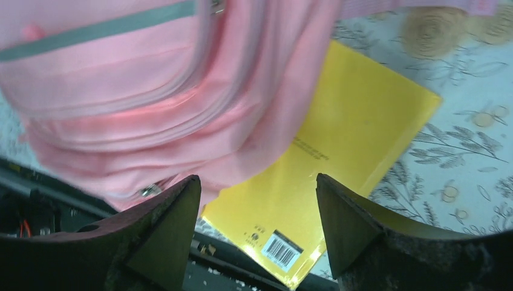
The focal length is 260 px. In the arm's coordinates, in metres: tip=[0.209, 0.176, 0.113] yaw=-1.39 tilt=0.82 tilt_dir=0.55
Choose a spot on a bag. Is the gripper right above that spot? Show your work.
Bag: pixel (151, 91)
Going straight down, the gripper lands at: (296, 156)
Offset right in the image ≈ -0.081 m
Offset up in the image ≈ 0.054 m
Image right, in the arm's axes = (cos(yaw), sin(yaw)) = (cos(-1.39), sin(-1.39)) = (0.180, -0.984)
Image up, in the arm's axes = (-sin(yaw), cos(yaw)) = (0.984, 0.180)
Move = offset right × image right + offset up × image up = -0.081 × (0.180, -0.984) + 0.054 × (0.984, 0.180) = (0.039, 0.089) m
Target = tip + move = (0.209, 0.176) + (0.039, 0.089) = (0.248, 0.265) m
Length of the move = √(0.039² + 0.089²) = 0.097 m
Lined up (within 0.02 m)? 0.097 ≥ 0.02, so no
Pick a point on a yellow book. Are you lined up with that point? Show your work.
Yellow book: pixel (339, 157)
Going straight down, the gripper lands at: (296, 156)
Offset right in the image ≈ 0.037 m
Offset up in the image ≈ 0.000 m
Image right, in the arm's axes = (cos(yaw), sin(yaw)) = (cos(-1.39), sin(-1.39)) = (0.180, -0.984)
Image up, in the arm's axes = (-sin(yaw), cos(yaw)) = (0.984, 0.180)
Move = offset right × image right + offset up × image up = 0.037 × (0.180, -0.984) + 0.000 × (0.984, 0.180) = (0.007, -0.036) m
Target = tip + move = (0.209, 0.176) + (0.007, -0.036) = (0.216, 0.140) m
Length of the move = √(0.007² + (-0.036)²) = 0.037 m
Lined up (within 0.02 m)? 0.037 ≥ 0.02, so no
